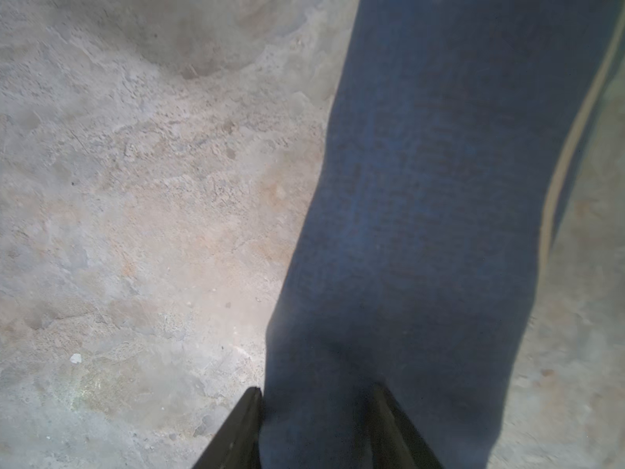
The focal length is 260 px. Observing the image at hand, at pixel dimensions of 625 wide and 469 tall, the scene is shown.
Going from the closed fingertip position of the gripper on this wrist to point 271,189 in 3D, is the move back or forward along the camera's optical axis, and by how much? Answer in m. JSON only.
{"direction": "forward", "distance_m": 0.058}

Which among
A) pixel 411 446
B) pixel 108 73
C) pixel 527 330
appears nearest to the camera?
pixel 411 446

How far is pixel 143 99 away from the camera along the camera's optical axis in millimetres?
159

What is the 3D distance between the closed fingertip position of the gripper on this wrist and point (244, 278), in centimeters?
8.3

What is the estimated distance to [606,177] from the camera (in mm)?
125

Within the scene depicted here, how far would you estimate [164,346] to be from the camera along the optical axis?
0.559 ft

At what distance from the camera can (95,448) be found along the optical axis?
0.614ft

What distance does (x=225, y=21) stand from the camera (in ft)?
0.49

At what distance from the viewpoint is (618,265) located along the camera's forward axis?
4.98 inches

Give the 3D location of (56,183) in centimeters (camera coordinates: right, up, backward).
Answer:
(-16.4, 3.0, -17.3)

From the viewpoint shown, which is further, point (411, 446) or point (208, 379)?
point (208, 379)

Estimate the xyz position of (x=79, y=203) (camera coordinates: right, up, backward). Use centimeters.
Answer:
(-14.9, 1.8, -17.2)

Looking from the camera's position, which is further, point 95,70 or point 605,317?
point 95,70

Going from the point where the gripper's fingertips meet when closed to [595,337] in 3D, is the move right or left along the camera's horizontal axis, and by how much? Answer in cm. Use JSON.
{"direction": "right", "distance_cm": 14.3}

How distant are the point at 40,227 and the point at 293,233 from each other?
6.75 inches

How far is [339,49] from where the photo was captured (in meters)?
0.14

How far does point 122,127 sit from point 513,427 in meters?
0.28

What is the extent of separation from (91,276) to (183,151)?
3.94 inches

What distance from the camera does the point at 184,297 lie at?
0.542 ft

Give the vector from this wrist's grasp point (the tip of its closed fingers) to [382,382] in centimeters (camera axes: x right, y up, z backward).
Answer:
(2.8, -0.7, -2.0)

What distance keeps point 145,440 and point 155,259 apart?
120mm

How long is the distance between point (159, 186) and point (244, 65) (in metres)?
0.08

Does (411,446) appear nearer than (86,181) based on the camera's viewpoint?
Yes

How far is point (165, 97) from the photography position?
0.515 feet

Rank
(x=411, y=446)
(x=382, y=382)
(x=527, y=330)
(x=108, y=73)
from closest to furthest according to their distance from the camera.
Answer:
1. (x=411, y=446)
2. (x=382, y=382)
3. (x=527, y=330)
4. (x=108, y=73)

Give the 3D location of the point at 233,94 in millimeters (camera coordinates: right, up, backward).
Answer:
(-44, 73, -151)

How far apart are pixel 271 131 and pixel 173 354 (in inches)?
5.67
